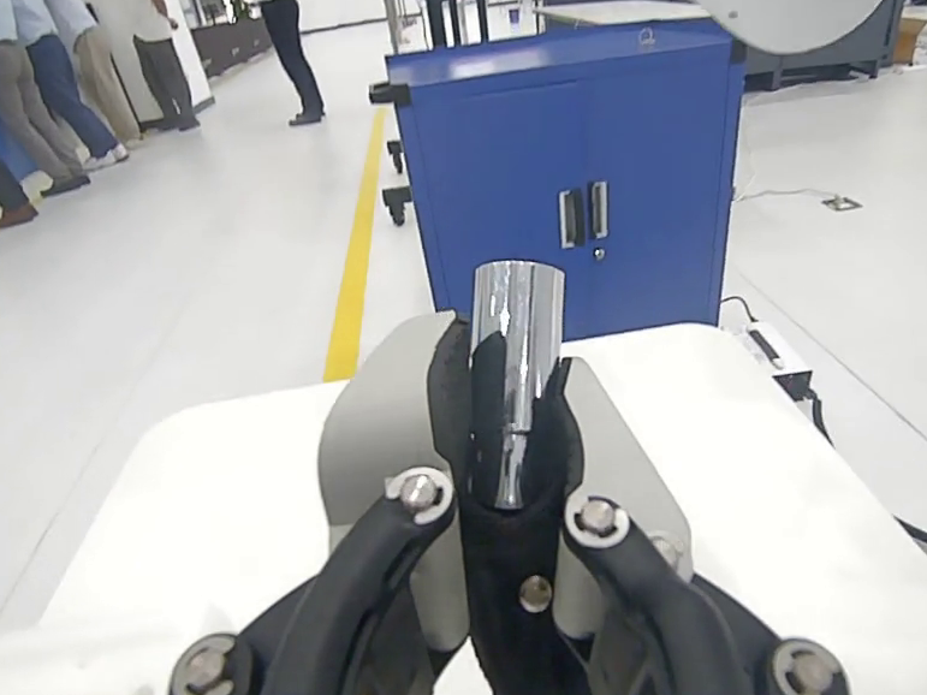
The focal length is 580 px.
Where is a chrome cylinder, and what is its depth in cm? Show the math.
Location: (517, 300)
Edges: (505, 509), (520, 262)
Apparent size = √((520 - 505)² + (509 - 262)²) = 247 px
Physical size ≈ 5.1 cm
Depth = focal length × physical size / apparent size = 580 × 5.1 / 247 = 12.0 cm
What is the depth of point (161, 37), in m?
4.496
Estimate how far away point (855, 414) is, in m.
1.359
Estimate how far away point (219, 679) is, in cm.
7.3
